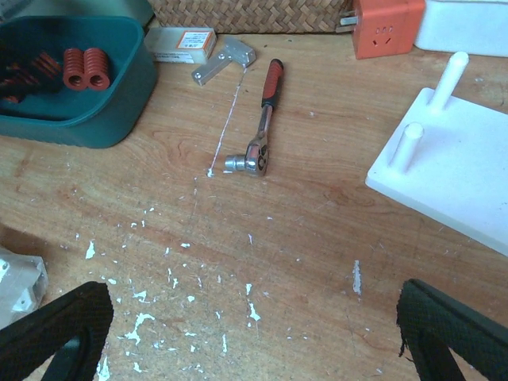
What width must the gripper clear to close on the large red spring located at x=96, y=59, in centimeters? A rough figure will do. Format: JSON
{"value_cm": 3}
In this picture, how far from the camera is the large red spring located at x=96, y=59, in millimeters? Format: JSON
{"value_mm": 402}
